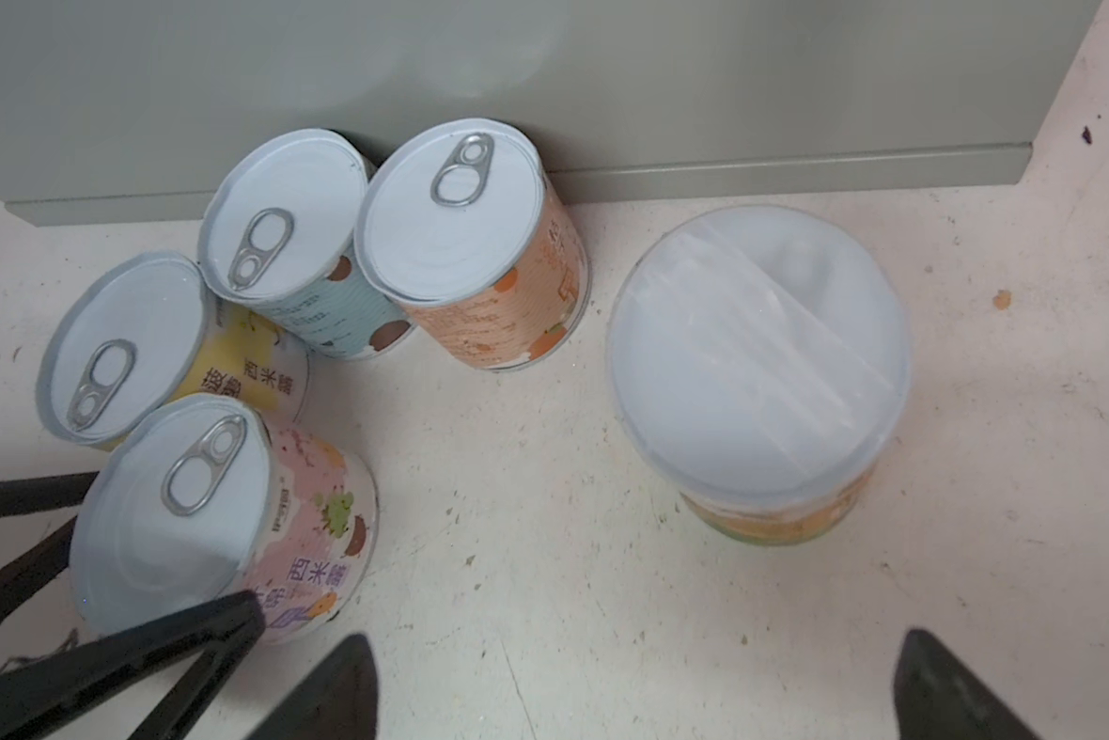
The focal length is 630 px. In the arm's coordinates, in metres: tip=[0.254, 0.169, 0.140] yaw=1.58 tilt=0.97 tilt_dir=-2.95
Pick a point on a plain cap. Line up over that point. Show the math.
Plain cap: pixel (757, 371)
Spot straight below the gripper: (718, 660)
Offset right in the image ≈ 0.024 m
Offset up in the image ≈ 0.059 m
Image right, in the arm's axes = (cos(yaw), sin(yaw)) = (cos(1.58), sin(1.58)) = (-0.009, 1.000)
Image up, in the arm's axes = (-sin(yaw), cos(yaw)) = (-1.000, -0.009)
Move = offset right · image right + offset up · image up = 0.024 · (-0.009, 1.000) + 0.059 · (-1.000, -0.009) = (-0.059, 0.023) m
Goal = tip + move = (0.254, 0.169) + (-0.059, 0.023) = (0.195, 0.192) m
Distance to move = √((-0.059)² + 0.023²) = 0.063 m
Already lined up (within 0.02 m)? 0.063 ≥ 0.02, so no
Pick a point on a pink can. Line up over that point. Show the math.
Pink can: pixel (226, 517)
Spot straight below the gripper: (718, 660)
Offset right in the image ≈ -0.148 m
Offset up in the image ≈ 0.039 m
Image right, in the arm's axes = (cos(yaw), sin(yaw)) = (cos(1.58), sin(1.58)) = (-0.009, 1.000)
Image up, in the arm's axes = (-sin(yaw), cos(yaw)) = (-1.000, -0.009)
Move = offset right · image right + offset up · image up = -0.148 · (-0.009, 1.000) + 0.039 · (-1.000, -0.009) = (-0.038, -0.148) m
Goal = tip + move = (0.254, 0.169) + (-0.038, -0.148) = (0.216, 0.021) m
Distance to move = √((-0.038)² + (-0.148)²) = 0.153 m
Already lined up (within 0.02 m)? 0.153 ≥ 0.02, so no
